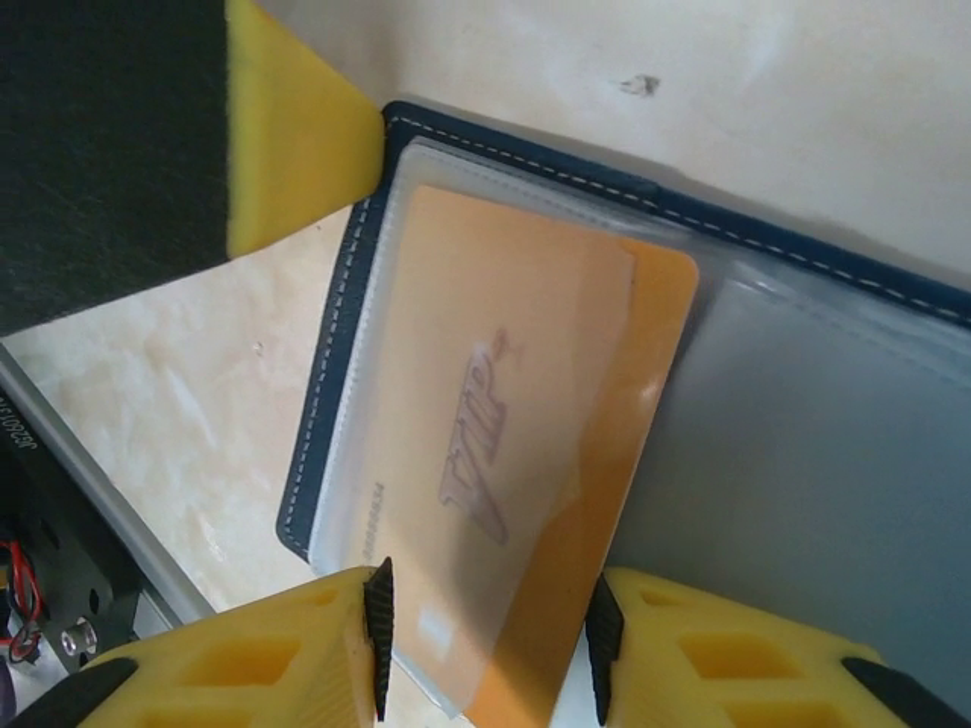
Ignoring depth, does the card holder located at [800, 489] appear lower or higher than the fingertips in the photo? The card holder located at [800, 489] is higher in the photo.
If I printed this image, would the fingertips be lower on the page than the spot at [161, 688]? No.
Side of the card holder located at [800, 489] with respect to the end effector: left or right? The answer is right.
